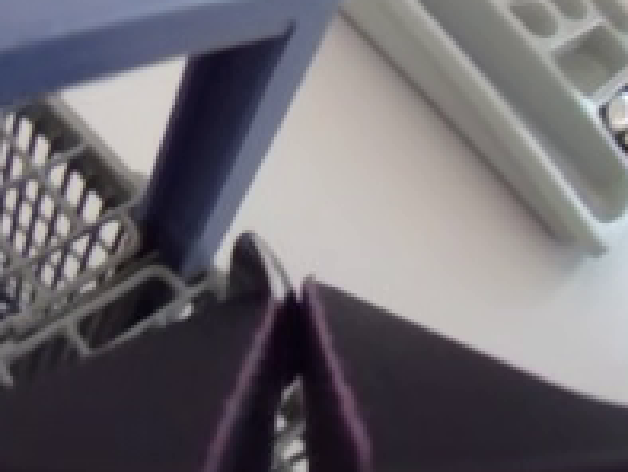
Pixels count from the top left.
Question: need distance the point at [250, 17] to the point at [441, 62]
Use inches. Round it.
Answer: 13 in

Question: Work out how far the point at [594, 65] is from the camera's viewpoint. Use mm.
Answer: 532 mm

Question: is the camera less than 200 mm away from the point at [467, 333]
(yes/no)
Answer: No

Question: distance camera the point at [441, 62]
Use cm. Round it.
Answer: 40 cm

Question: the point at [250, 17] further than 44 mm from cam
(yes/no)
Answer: Yes

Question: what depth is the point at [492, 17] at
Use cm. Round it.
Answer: 45 cm

